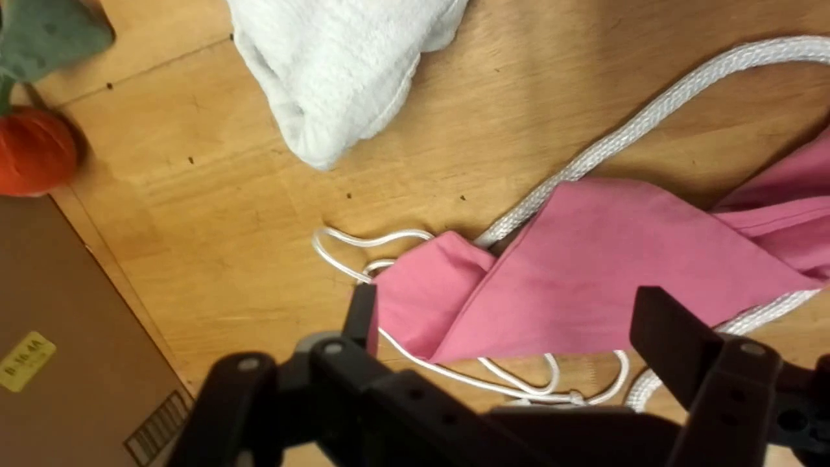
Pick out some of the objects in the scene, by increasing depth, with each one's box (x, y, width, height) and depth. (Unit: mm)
- white cloth: [228, 0, 240, 170]; 255 mm
- white braided rope: [475, 36, 355, 375]; 267 mm
- pink cloth: [376, 132, 454, 231]; 322 mm
- green fabric toy: [0, 0, 113, 82]; 347 mm
- orange plush toy: [0, 77, 78, 120]; 385 mm
- thin white cord: [313, 227, 317, 179]; 426 mm
- cardboard box: [0, 197, 191, 270]; 439 mm

